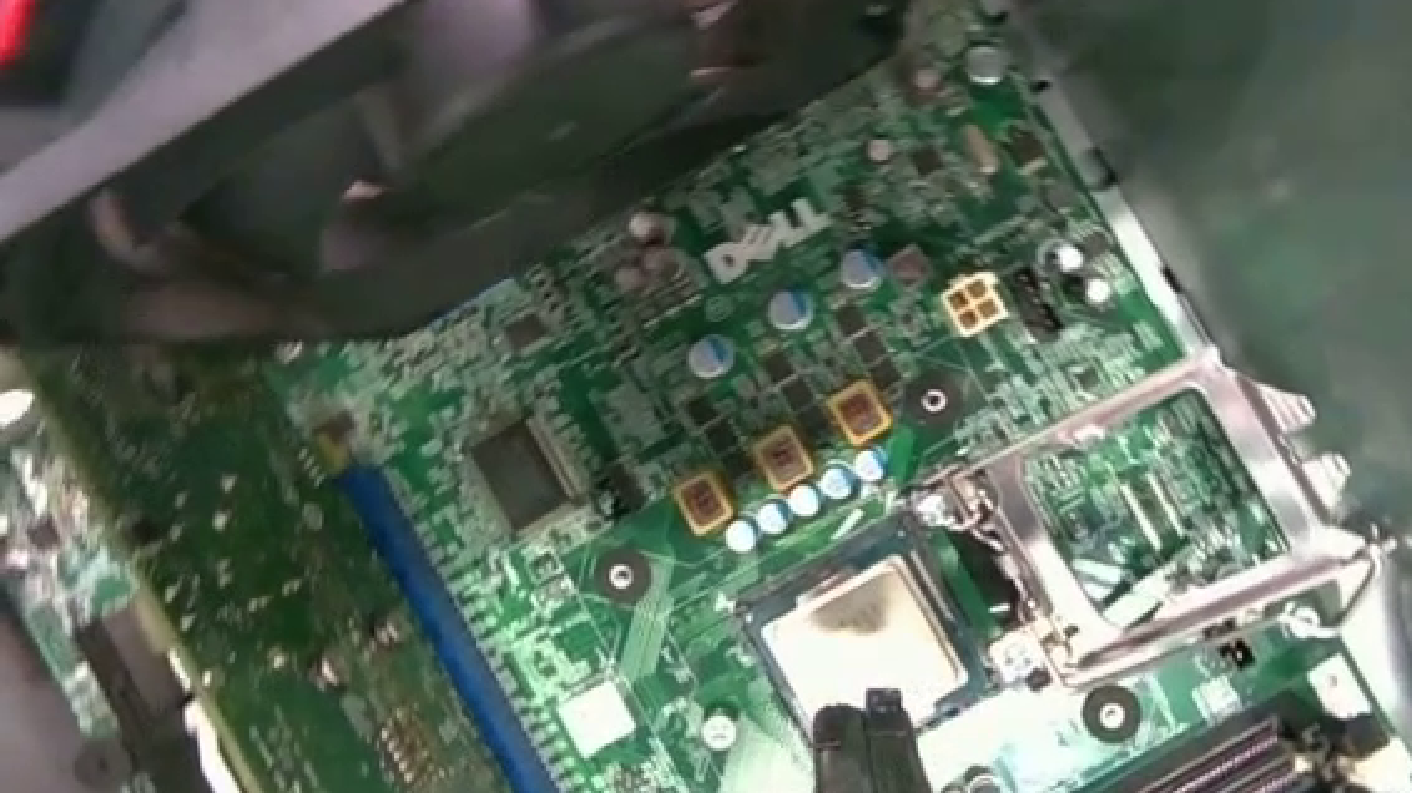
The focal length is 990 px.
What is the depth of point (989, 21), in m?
0.206
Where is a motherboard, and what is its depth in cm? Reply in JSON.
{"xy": [851, 420], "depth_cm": 20.1}
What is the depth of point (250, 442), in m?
0.176
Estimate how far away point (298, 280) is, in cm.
12.6
